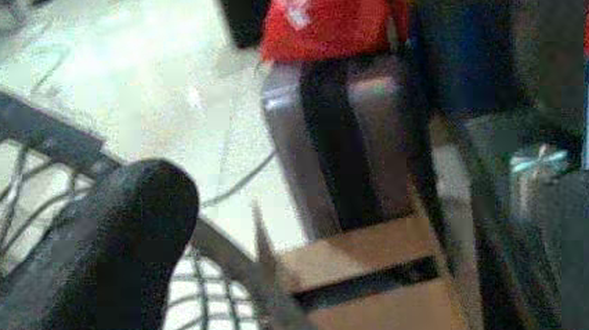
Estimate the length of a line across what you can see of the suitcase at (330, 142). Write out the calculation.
Actual size ~ 24.5 cm
Edges: (278, 157), (423, 117)
Size in the image = sqrt((423 - 278)**2 + (157 - 117)**2) = 150 px
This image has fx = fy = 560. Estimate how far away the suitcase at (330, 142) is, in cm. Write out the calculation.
Depth = focal length * actual size / size in the image = 560 * 24.5 / 150 = 91.5 cm
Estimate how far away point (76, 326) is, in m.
0.063
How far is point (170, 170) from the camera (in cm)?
9.7
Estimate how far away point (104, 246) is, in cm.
7.2
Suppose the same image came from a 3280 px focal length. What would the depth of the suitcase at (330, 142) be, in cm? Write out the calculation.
Depth = focal length * actual size / size in the image = 3280 * 24.5 / 150 = 535.7 cm
